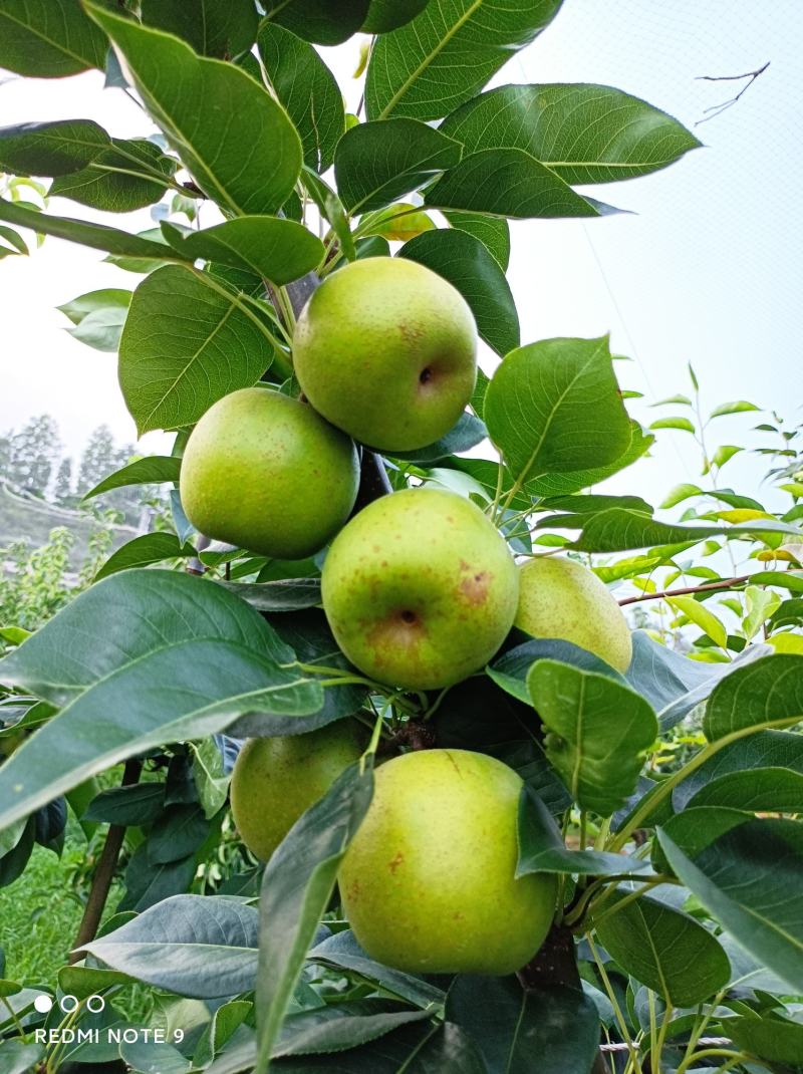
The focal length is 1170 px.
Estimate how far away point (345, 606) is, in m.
0.435
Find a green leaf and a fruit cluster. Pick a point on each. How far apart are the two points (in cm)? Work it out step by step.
Green leaf: at (572, 130), depth ≈ 51.3 cm
Fruit cluster: at (395, 612), depth ≈ 43.5 cm
Offset across the image ≈ 22.1 cm
Depth offset = 51.3 − 43.5 = 7.8 cm
Total distance = √(offset across the image² + depth offset²) = √(22.1² + 7.8²) = 23.4 cm
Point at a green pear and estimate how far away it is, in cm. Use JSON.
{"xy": [444, 868], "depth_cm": 40.6}
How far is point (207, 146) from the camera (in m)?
0.427
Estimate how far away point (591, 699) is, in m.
0.390
